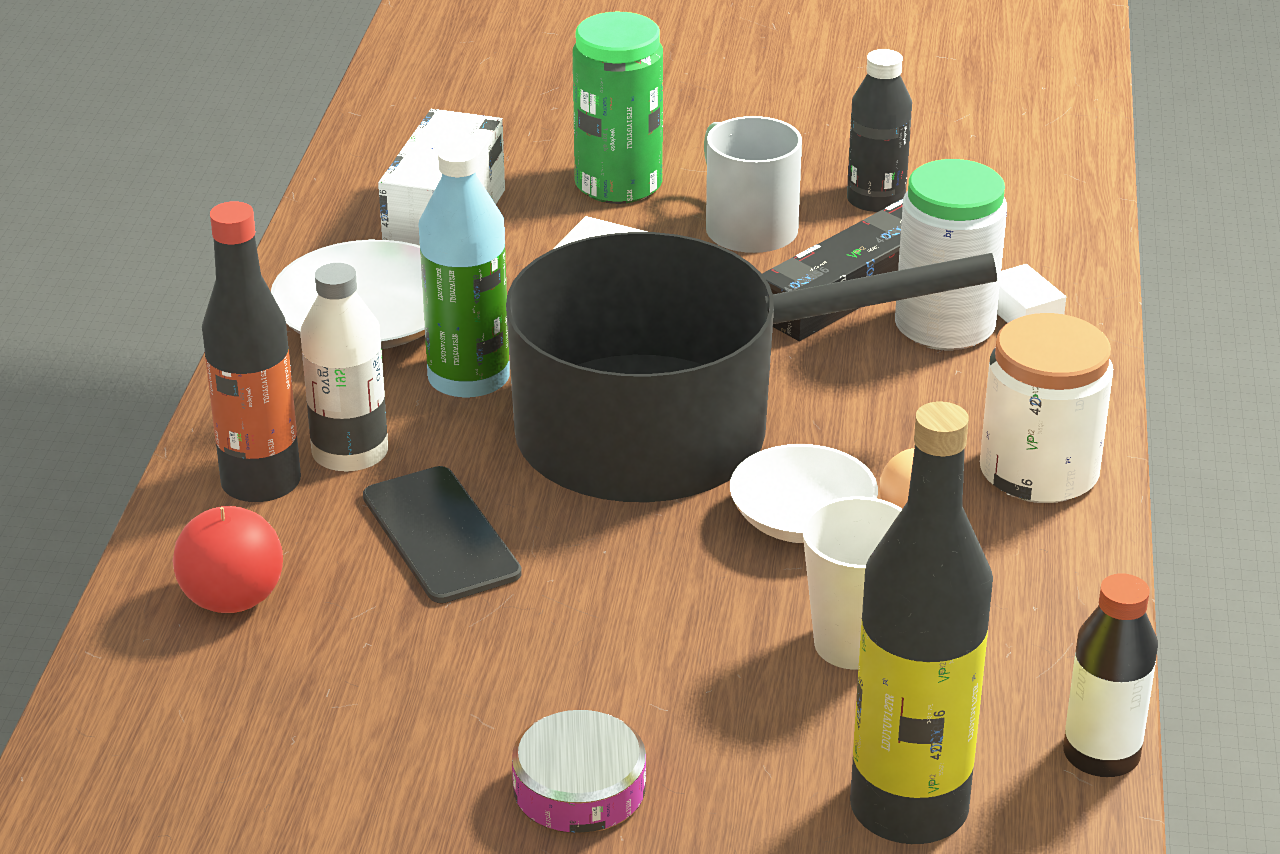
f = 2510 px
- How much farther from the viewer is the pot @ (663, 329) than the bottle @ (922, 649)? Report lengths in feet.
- 1.7 ft
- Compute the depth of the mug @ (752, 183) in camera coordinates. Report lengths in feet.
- 6.9 ft
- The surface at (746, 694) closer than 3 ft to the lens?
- nope
